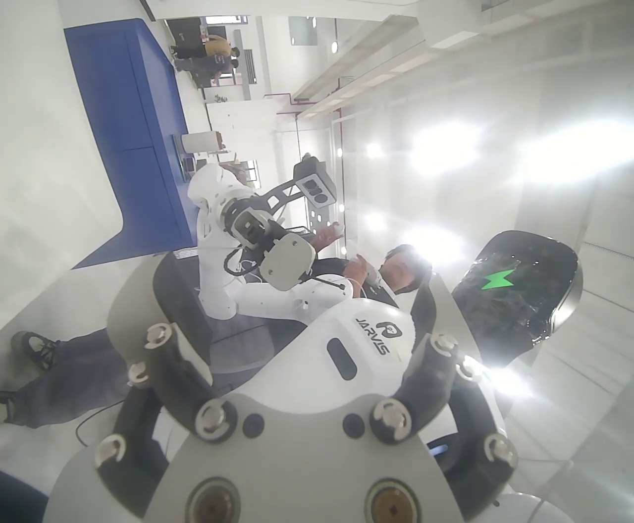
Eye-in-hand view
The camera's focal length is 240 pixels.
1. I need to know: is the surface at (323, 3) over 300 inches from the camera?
no
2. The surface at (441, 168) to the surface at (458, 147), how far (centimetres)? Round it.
about 47 centimetres
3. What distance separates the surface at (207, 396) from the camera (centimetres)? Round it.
about 7 centimetres
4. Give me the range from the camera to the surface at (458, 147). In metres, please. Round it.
about 4.40 metres
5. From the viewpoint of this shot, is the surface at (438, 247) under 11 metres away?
yes
